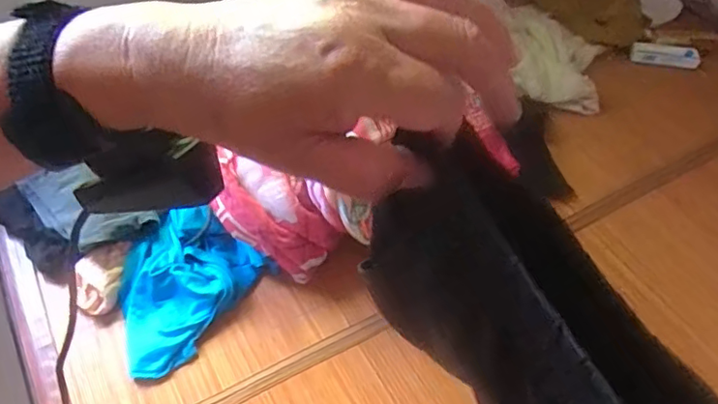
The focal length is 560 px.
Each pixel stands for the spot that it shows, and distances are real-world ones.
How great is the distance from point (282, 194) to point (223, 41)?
56.0 cm

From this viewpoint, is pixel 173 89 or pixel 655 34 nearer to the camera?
pixel 173 89

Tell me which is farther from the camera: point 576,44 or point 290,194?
point 576,44

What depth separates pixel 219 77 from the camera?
19.9 centimetres

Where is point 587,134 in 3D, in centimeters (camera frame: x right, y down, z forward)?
(42.7, -12.6, 104.6)

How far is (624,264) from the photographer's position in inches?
34.40

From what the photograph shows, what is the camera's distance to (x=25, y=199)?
778mm

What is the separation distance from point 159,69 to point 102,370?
1.960ft

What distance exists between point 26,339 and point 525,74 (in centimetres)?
86.9

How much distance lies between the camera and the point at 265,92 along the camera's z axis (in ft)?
0.645

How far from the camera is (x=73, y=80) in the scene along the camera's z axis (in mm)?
211

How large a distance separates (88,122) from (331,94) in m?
0.104

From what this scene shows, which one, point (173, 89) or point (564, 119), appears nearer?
point (173, 89)

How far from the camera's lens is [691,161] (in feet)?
3.223

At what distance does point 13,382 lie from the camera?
4.540 feet

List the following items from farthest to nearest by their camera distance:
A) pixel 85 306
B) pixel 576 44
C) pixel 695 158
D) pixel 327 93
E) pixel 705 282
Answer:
1. pixel 576 44
2. pixel 695 158
3. pixel 705 282
4. pixel 85 306
5. pixel 327 93

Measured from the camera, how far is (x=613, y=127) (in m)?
1.062

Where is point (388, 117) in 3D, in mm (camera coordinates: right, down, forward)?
(11, -31, 203)

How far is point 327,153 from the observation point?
0.212 metres

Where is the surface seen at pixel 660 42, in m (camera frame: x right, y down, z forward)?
(0.635, -0.337, 1.179)

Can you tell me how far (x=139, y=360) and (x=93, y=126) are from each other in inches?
21.69

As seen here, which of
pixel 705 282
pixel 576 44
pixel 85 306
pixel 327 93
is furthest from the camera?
pixel 576 44

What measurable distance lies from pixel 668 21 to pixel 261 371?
116.1 cm
